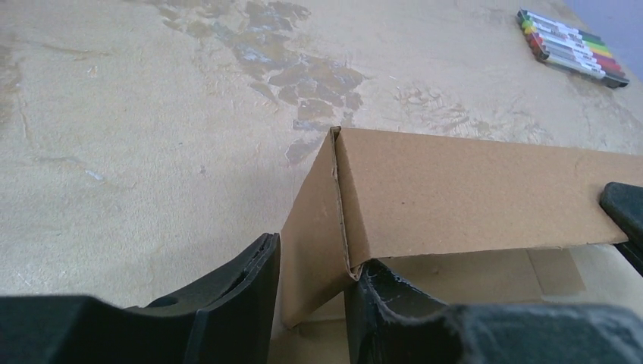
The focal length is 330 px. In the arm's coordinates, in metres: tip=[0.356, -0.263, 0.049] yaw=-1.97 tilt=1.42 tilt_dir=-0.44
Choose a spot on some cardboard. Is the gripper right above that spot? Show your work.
Cardboard: at (407, 195)
Where the gripper would land: (309, 240)
Error right in the image ~ 0.019 m
Error up in the image ~ -0.005 m (measured parallel to the ground, though from here the point appears above the landing spot)
Image right, in the arm's axes = (cos(yaw), sin(yaw)) = (cos(-1.97), sin(-1.97)) = (-0.389, -0.921)
Image up, in the arm's axes = (-sin(yaw), cos(yaw)) = (0.921, -0.389)
Move = error right * image right + error up * image up = 0.019 * (-0.389, -0.921) + (-0.005) * (0.921, -0.389) = (-0.012, -0.016) m
Target = tip + move = (0.356, -0.263) + (-0.012, -0.016) = (0.344, -0.279) m
Distance to move = sqrt((-0.012)**2 + (-0.016)**2) = 0.02000 m
Lined up (within 0.02 m)? 0.02000 >= 0.02, so no
